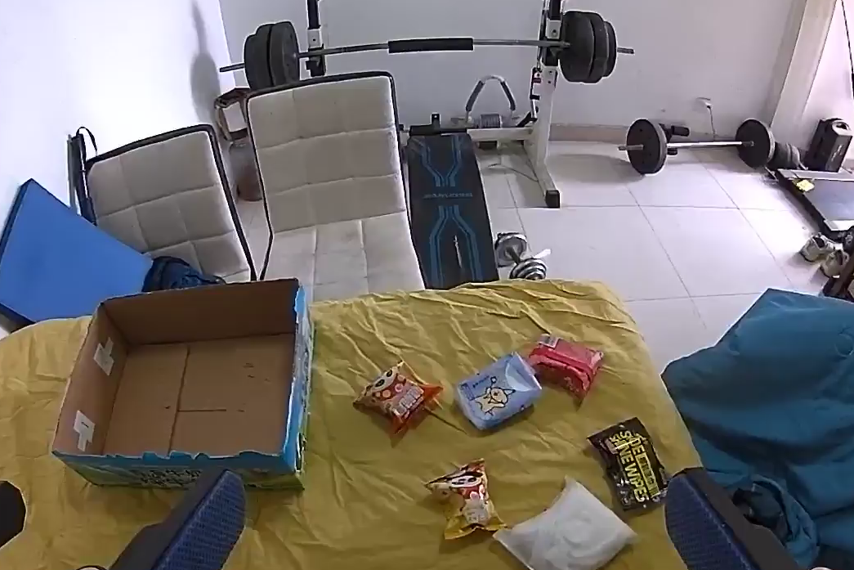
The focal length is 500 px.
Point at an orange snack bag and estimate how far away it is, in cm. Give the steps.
Position in the image: (396, 397)
Opposite edges: (375, 380), (424, 414)
Apparent span = √((424 - 375)² + (414 - 380)²) = 60 px
Real span ≈ 7.4 cm
Distance = focal length × real span / apparent span = 500 × 7.4 / 60 = 61.7 cm
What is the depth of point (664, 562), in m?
0.483
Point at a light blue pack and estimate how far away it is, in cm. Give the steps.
Position in the image: (498, 394)
Opposite edges: (463, 414), (533, 373)
Apparent span = √((533 - 463)² + (414 - 373)²) = 81 px
Real span ≈ 10.0 cm
Distance = focal length × real span / apparent span = 500 × 10.0 / 81 = 61.7 cm
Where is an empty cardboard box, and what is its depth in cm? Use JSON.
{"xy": [188, 401], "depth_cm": 61.4}
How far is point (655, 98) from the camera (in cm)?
226.4
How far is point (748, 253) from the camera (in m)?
1.871
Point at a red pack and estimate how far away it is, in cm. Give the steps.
Position in the image: (566, 365)
Opposite edges: (532, 346), (595, 379)
Apparent span = √((595 - 532)² + (379 - 346)²) = 71 px
Real span ≈ 9.4 cm
Distance = focal length × real span / apparent span = 500 × 9.4 / 71 = 66.2 cm
